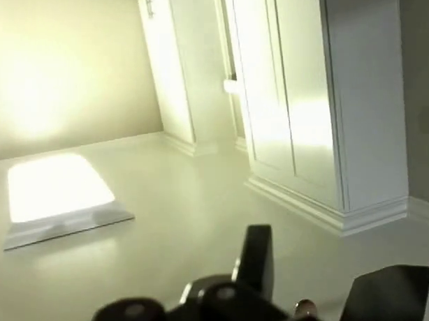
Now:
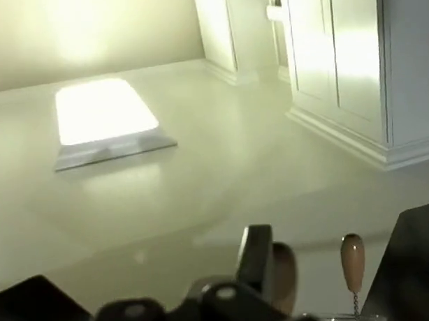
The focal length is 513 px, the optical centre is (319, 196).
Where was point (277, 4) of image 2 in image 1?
[233, 78]
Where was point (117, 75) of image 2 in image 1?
[73, 149]
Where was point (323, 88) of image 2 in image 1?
[279, 157]
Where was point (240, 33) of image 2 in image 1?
[197, 106]
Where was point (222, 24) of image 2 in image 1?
[180, 98]
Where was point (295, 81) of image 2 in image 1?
[252, 151]
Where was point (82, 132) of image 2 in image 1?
[33, 208]
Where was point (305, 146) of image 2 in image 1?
[264, 214]
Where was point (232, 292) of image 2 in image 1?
on the gripper
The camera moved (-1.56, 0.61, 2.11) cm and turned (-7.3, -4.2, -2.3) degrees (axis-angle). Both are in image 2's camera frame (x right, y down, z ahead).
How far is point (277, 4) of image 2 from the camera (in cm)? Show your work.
Match in image 1: (233, 78)
Lens distortion: small
With the camera's turn undone = (233, 78) rotated by (7.3, 4.2, 2.3) degrees = (275, 5)
Shift in x = 275 - 277 = -2 px, too small to triangulate
Depth by eye ≈ 363.2 cm
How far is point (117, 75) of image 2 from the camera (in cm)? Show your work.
Match in image 1: (73, 149)
Lens distortion: small
With the camera's turn undone = (73, 149) rotated by (7.3, 4.2, 2.3) degrees = (117, 75)
Shift in x = 117 - 117 = 0 px, too small to triangulate
Depth by eye ≈ 402.4 cm
